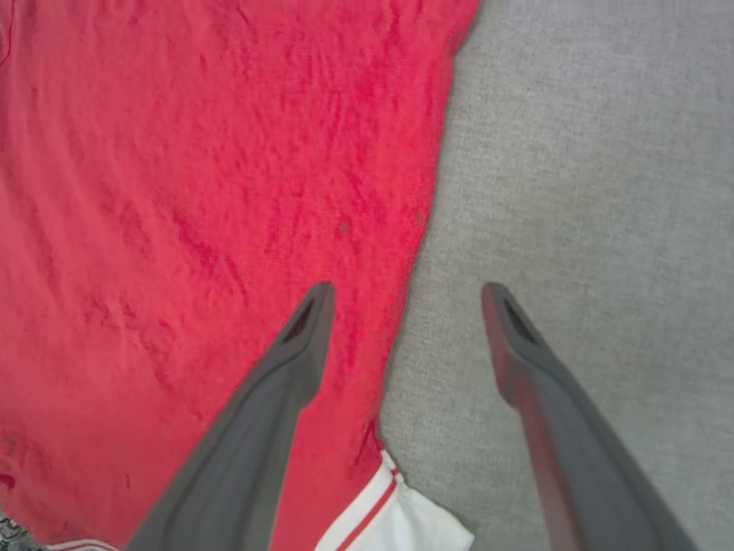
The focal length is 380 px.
Query: What's the camera's distance to the spot at (586, 316)?
1) 7 inches 2) 4 inches 3) 2 inches 4) 12 inches
Result: 1)
Query: Depth to the spot at (608, 289), please.
1) 14 inches 2) 7 inches 3) 27 inches 4) 3 inches
Result: 2)
Query: need distance the spot at (608, 289) to the spot at (582, 30)
1) 3 inches 2) 5 inches 3) 4 inches
Result: 2)
Query: Would the spot at (582, 30) be more than 3 inches from the camera in this shot?
1) No 2) Yes
Result: 2)
